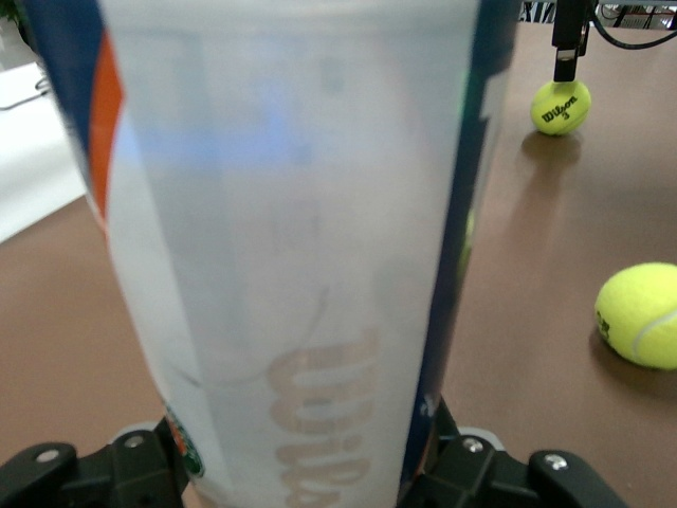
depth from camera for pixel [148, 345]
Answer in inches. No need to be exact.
3

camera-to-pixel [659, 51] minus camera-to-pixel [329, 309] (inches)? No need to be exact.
28

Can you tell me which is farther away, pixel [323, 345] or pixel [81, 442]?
pixel [81, 442]

